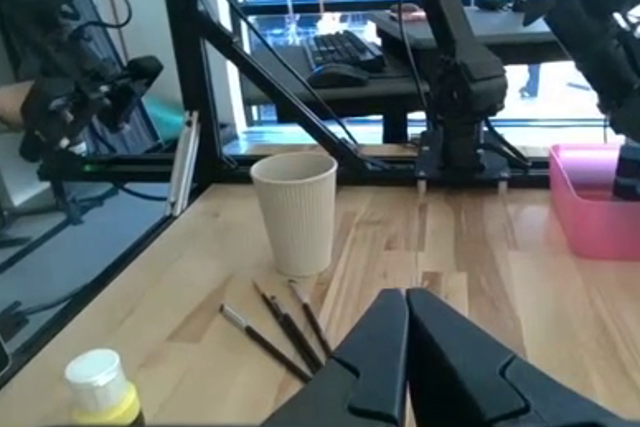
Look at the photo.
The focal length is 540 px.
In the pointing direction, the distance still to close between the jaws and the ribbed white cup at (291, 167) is 17.0 inches.
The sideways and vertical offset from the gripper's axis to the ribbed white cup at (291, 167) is 3.3 inches to the left and 3.5 inches down.
